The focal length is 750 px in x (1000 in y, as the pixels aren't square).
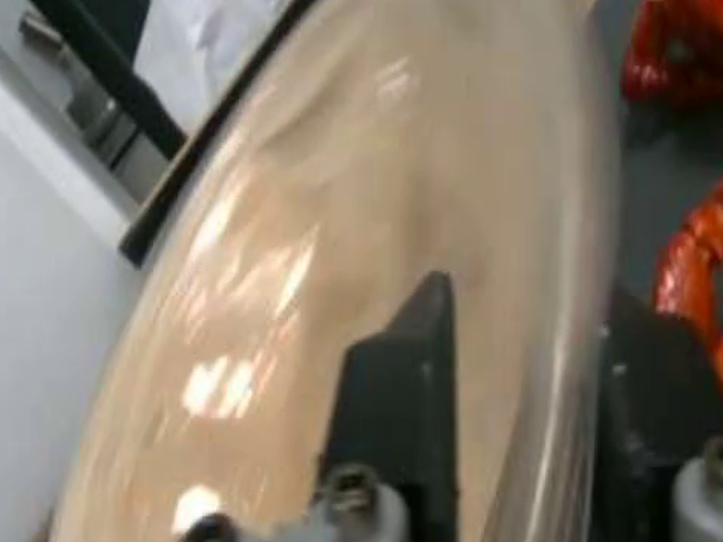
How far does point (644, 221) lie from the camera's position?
205 mm

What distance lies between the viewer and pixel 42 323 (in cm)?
44.4

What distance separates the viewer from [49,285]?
0.444 metres

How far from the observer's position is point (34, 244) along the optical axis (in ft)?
1.442
